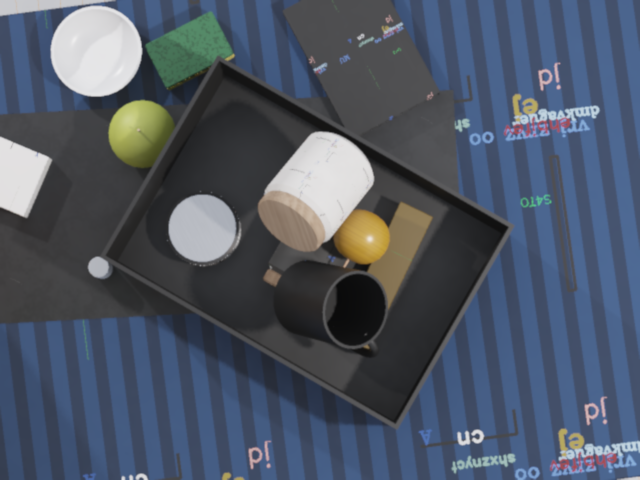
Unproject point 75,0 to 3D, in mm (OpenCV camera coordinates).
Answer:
(-387, -379, 3185)

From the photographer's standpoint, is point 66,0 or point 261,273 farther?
point 66,0

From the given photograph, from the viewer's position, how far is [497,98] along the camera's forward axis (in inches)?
92.62

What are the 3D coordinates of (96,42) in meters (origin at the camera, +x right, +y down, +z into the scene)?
(-0.262, -0.231, 2.360)

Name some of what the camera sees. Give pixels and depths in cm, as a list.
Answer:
- cylinder [100,268]: 231.2 cm
- sponge [189,50]: 233.7 cm

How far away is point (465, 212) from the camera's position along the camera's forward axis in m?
2.339

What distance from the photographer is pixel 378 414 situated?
2.214 meters

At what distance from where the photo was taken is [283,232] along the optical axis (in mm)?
2199

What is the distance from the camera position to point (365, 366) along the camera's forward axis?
233.4 cm

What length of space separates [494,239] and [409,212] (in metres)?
0.110

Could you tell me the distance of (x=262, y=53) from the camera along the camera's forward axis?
2.360 meters

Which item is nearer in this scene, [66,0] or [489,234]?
[489,234]

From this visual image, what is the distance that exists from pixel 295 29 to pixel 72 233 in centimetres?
35.2

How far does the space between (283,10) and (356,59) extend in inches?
4.04

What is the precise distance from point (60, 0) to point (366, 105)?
3.266ft

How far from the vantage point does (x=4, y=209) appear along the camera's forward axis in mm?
2354

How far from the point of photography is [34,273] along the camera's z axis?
7.708ft
